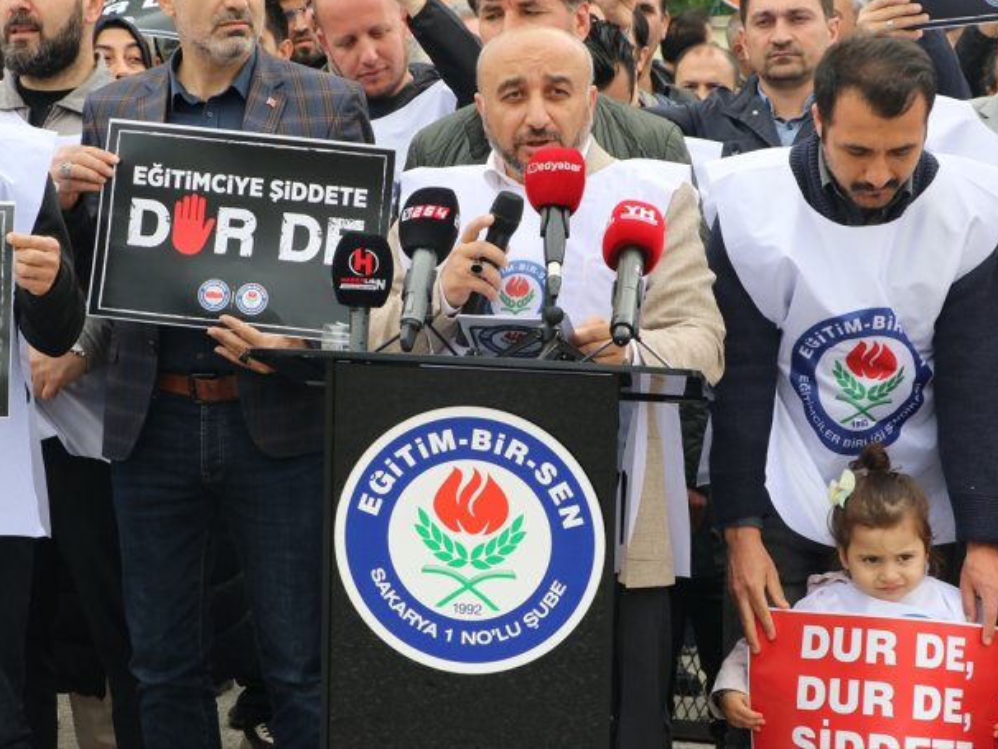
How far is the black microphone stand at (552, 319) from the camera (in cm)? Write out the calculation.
Edges: (546, 278), (546, 359)
Physical size across the line of sight ≈ 17.5 cm
Apparent size = 359 - 278 = 81 px
Focal length ≈ 2040 px
Depth = focal length * physical size / apparent size = 2040 * 17.5 / 81 = 440.7 cm
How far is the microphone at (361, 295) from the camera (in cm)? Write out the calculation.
Edges: (362, 231), (362, 352)
Physical size across the line of sight ≈ 25.7 cm
Apparent size = 352 - 231 = 121 px
Depth = focal length * physical size / apparent size = 2040 * 25.7 / 121 = 433.3 cm
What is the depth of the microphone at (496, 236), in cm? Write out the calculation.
Edges: (512, 191), (476, 314)
Physical size across the line of sight ≈ 28.2 cm
Apparent size = sqrt((512 - 476)^2 + (314 - 191)^2) = 128 px
Depth = focal length * physical size / apparent size = 2040 * 28.2 / 128 = 449.4 cm
